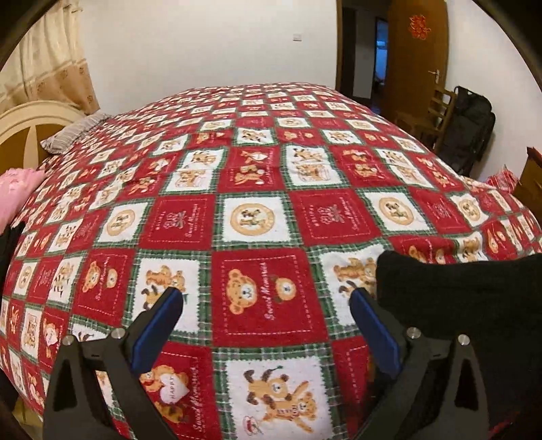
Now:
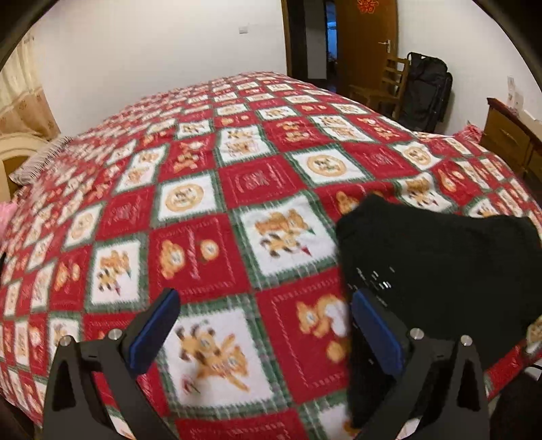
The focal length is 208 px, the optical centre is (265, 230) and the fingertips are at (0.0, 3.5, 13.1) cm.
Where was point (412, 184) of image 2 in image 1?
[467, 243]
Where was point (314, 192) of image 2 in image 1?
[388, 240]
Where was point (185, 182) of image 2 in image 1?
[251, 200]
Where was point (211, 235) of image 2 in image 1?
[287, 272]
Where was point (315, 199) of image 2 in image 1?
[390, 249]
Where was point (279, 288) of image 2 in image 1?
[355, 339]
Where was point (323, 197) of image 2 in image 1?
[397, 248]
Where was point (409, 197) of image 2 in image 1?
[463, 257]
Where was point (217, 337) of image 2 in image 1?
[290, 383]
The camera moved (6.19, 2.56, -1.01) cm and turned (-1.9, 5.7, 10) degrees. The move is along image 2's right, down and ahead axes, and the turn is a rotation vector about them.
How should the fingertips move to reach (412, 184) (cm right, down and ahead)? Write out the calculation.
Match in image 1: (467, 243)
Lens distortion: too large to triangulate
Estimated depth ≈ 21.1 cm
Right of the camera ≈ 18.9 cm
Down from the camera ≈ -5.9 cm
From the fingertips = (right, down, depth) - fingertips = (18.9, -5.9, 21.1) - (0.0, 3.5, 13.1) = (18.9, -9.4, 8.0) cm
Between the fingers? no
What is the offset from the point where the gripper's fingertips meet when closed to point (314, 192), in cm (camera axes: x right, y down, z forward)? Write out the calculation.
Match in image 1: (388, 240)
Lens distortion: too large to triangulate
Estimated depth ≈ 22.2 cm
Right of the camera ≈ 5.4 cm
Down from the camera ≈ -4.3 cm
From the fingertips = (right, down, depth) - fingertips = (5.4, -4.3, 22.2) - (0.0, 3.5, 13.1) = (5.4, -7.8, 9.1) cm
Between the fingers? no
